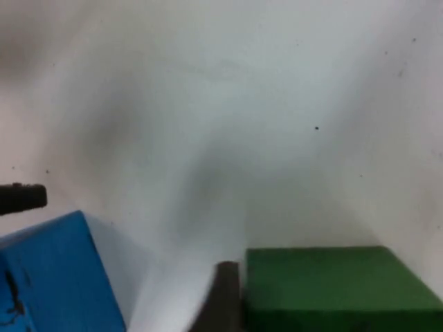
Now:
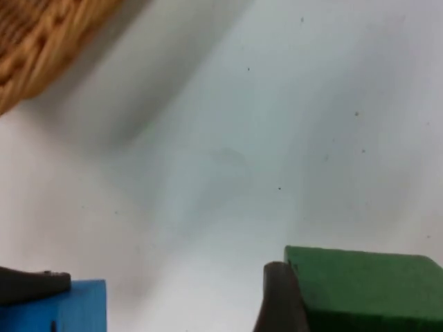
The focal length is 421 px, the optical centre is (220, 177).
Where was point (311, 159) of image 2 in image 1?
[372, 79]
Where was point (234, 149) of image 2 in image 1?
[239, 66]
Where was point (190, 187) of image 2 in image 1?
[166, 132]
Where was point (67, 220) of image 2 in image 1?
out of view
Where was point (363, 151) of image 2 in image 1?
out of view
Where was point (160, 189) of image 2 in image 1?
[118, 137]
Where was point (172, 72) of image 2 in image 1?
out of view
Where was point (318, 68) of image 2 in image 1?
out of view
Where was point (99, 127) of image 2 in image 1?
[10, 33]
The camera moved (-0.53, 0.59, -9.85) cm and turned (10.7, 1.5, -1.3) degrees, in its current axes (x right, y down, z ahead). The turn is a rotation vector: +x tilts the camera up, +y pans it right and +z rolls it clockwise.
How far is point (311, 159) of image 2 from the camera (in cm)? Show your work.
In image 1: (372, 79)
Lens distortion: small
Corrected for the turn = (372, 79) rotated by (-10.7, -1.5, 1.3) degrees = (357, 163)
Disparity in x = 357 − 311 = 46 px
Pixels from centre = 357 − 220 = 137 px
Depth = (focal length × move right − pixels from centre × move ahead) ÷ disparity = (421 × (-0.53) − 137 × (-9.85)) ÷ 46 = (-223.13 − (-1349.45)) ÷ 46 = 1126.32 ÷ 46 = 24.5 cm
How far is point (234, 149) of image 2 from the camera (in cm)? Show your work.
In image 1: (239, 66)
Lens distortion: small
Corrected for the turn = (239, 66) rotated by (-10.7, -1.5, 1.3) degrees = (229, 147)
Disparity in x = 229 − 234 = -5 px, too small to triangulate
Depth by eye ≈ 25.1 cm
